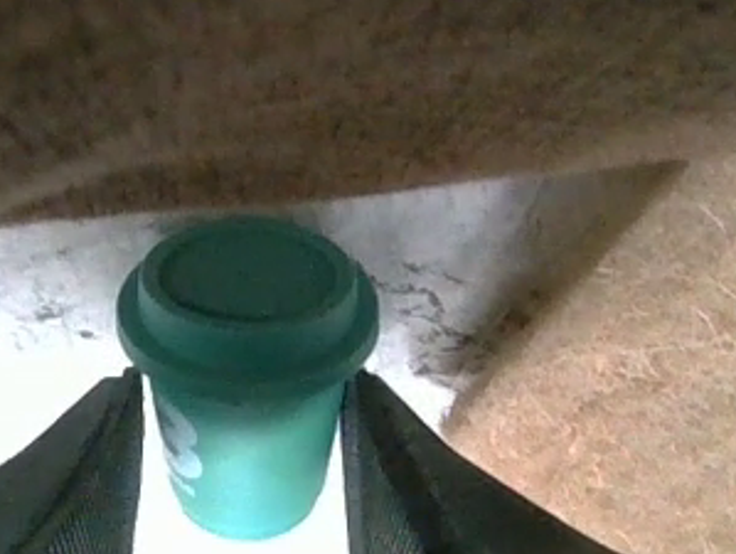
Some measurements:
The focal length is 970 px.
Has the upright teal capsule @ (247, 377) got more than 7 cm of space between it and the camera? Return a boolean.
true
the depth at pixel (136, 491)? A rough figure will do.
Its depth is about 14 cm.
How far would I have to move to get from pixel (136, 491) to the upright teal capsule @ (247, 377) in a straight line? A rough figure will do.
Around 3 cm.
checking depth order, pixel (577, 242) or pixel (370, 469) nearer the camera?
Pixel (370, 469) sits closer.
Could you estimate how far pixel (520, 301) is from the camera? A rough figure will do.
Looks like 16 cm.
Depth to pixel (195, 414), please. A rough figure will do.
Roughly 13 cm from the viewpoint.
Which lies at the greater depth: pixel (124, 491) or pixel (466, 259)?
Pixel (466, 259) is the farther one.
